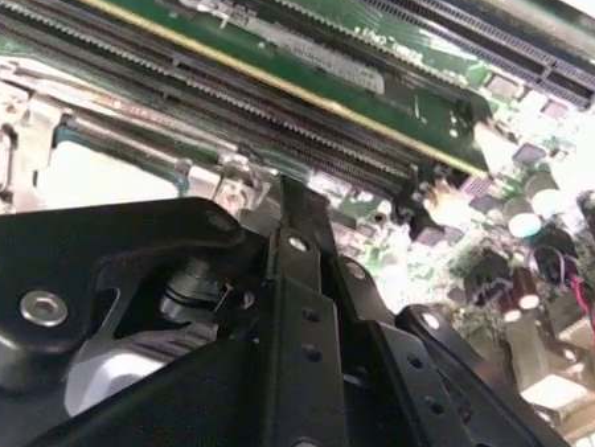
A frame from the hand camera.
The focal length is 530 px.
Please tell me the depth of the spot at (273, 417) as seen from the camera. 2.6 inches.
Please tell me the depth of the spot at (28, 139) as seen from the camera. 6.0 inches.
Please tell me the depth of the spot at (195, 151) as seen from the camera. 6.1 inches.
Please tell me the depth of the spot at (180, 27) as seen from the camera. 4.0 inches.
